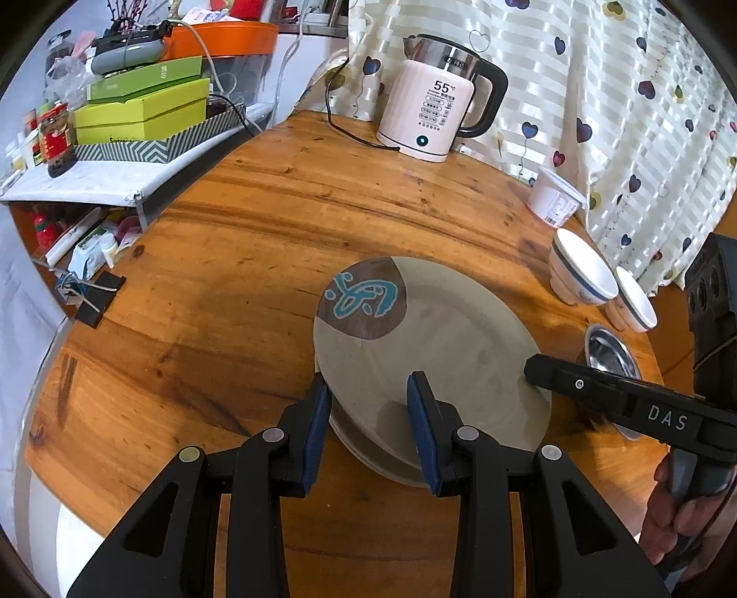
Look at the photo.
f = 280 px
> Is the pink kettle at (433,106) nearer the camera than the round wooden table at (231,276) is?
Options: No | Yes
No
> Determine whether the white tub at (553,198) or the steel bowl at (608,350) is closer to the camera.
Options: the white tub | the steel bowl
the steel bowl
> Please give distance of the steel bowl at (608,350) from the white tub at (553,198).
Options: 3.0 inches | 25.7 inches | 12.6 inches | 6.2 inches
12.6 inches
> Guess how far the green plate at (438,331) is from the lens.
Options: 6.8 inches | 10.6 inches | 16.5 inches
6.8 inches
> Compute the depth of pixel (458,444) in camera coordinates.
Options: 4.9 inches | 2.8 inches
2.8 inches
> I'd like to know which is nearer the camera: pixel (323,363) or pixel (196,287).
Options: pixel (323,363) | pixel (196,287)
pixel (323,363)
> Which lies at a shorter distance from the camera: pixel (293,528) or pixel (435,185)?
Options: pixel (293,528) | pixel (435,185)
pixel (293,528)
